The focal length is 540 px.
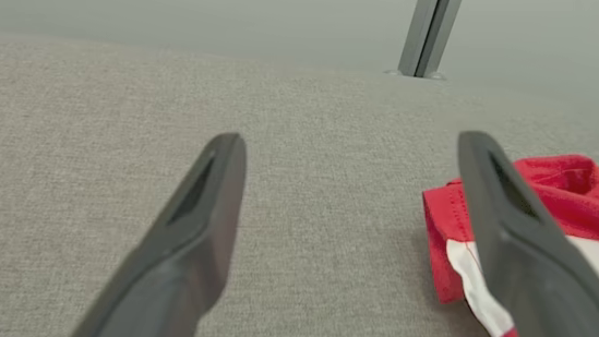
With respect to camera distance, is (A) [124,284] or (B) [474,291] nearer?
(A) [124,284]

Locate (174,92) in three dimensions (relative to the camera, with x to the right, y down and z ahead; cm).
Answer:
(-8.3, -5.2, 36.7)

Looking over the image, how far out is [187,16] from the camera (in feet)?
2.314

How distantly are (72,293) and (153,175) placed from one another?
78 mm

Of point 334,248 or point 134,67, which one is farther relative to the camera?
point 134,67

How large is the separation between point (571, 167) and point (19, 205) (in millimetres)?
276

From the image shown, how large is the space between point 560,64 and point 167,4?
0.596 meters

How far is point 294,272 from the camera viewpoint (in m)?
0.248

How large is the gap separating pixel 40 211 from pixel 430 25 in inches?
24.40

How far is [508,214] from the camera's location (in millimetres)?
80

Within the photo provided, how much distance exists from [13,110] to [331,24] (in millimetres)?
484

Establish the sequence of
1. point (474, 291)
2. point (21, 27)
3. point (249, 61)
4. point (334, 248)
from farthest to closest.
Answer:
point (21, 27), point (249, 61), point (334, 248), point (474, 291)

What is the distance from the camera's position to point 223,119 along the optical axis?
1.126ft

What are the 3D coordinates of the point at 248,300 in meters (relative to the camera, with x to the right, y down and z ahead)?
(-0.020, 0.054, 0.233)

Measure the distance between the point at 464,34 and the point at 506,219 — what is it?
29.35 inches

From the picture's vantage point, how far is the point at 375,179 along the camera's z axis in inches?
12.27

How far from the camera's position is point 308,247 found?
0.855 ft

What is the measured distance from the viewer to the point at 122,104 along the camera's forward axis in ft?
1.129

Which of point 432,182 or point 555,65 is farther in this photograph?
point 555,65

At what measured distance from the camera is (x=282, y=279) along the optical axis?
0.244 m

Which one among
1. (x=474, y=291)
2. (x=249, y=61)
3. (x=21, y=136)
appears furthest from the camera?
(x=249, y=61)

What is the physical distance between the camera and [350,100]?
1.308ft

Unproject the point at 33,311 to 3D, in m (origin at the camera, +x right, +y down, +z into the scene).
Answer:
(-0.099, 0.053, 0.219)
